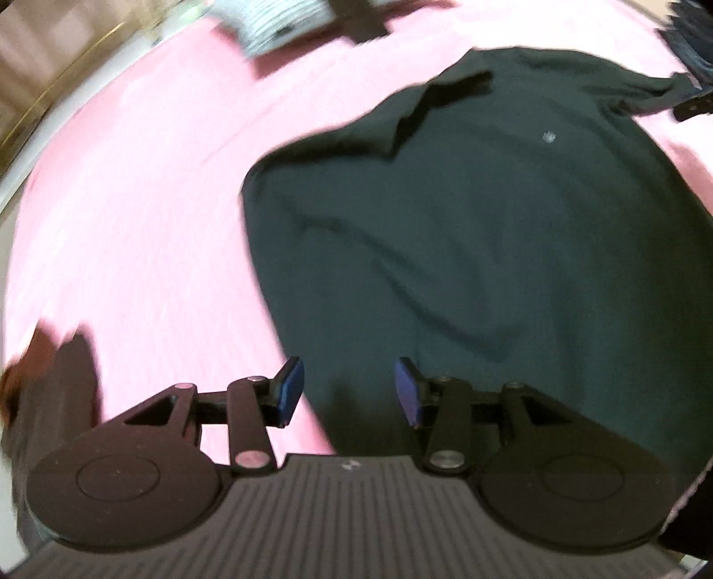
estimated depth of the spot at (395,340) (centimetres): 27.8
estimated depth of the spot at (559,304) (centimetres): 25.6
estimated depth of the spot at (393,335) (centimetres): 28.0
estimated depth of the spot at (526,142) (centimetres): 31.6
estimated depth of the spot at (452,140) (centimetres): 33.3
